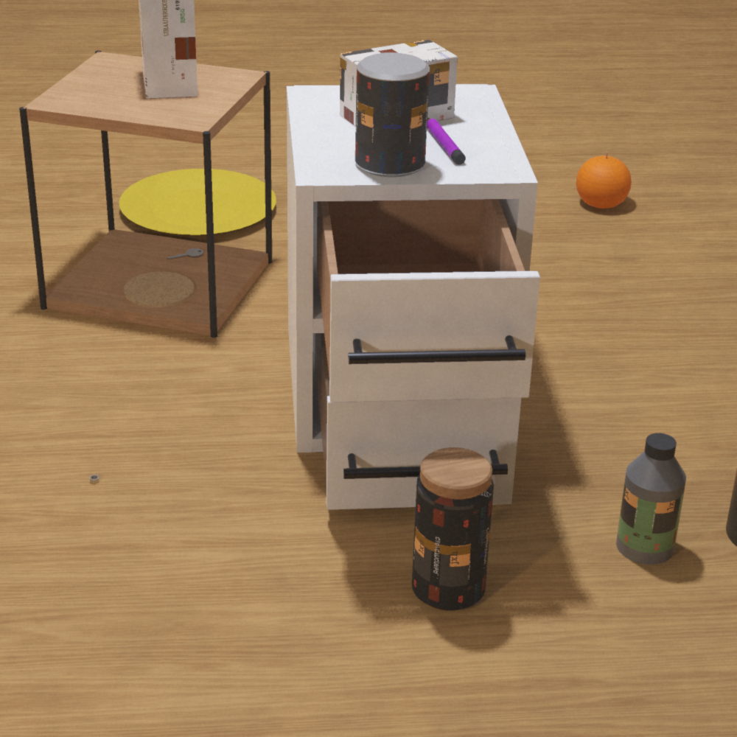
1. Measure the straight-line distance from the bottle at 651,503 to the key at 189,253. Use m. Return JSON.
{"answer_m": 0.83}
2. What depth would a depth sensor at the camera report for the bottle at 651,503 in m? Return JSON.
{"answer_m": 1.46}
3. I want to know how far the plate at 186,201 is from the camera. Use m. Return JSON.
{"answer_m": 2.21}
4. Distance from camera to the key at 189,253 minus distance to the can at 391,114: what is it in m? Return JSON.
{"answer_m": 0.56}
